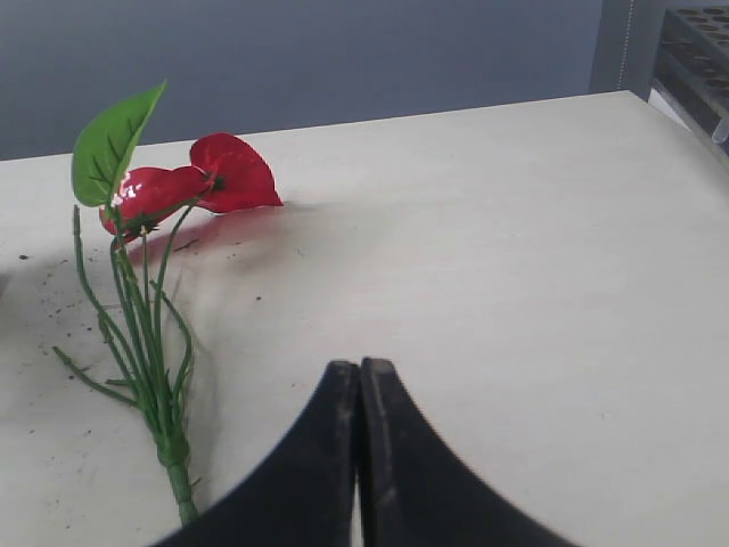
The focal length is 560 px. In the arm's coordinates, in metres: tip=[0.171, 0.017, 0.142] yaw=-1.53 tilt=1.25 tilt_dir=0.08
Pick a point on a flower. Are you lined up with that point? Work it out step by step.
Flower: at (188, 188)
Where the gripper would land if lowered vertically: below the picture
Offset right in the picture ≈ -0.150 m
Offset up in the picture ≈ 0.310 m
Picture right, in the arm's axes = (cos(yaw), sin(yaw)) = (cos(-1.53), sin(-1.53)) = (0.041, -0.999)
Picture up, in the arm's axes = (-sin(yaw), cos(yaw)) = (0.999, 0.041)
Move = offset right × picture right + offset up × picture up = -0.150 × (0.041, -0.999) + 0.310 × (0.999, 0.041) = (0.304, 0.163) m
Target = tip + move = (0.171, 0.017) + (0.304, 0.163) = (0.475, 0.180) m
Distance to move = √(0.304² + 0.163²) = 0.345 m
Lined up (within 0.02 m)? 0.345 ≥ 0.02, so no
